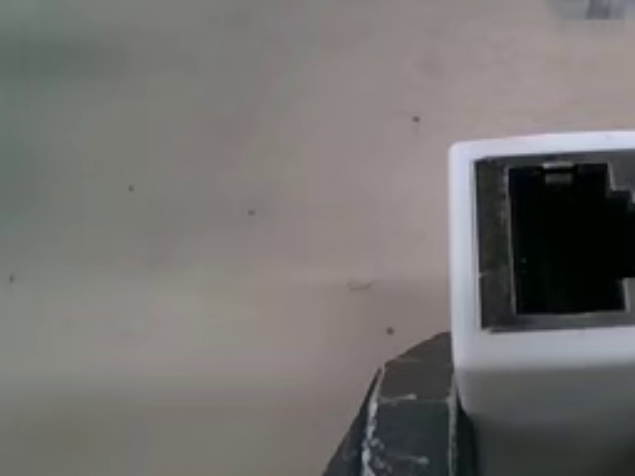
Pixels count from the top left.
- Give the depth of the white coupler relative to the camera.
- approx. 8.7 centimeters
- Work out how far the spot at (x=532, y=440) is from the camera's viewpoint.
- approx. 7.9 centimeters
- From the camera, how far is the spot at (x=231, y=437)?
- approx. 10.8 centimeters
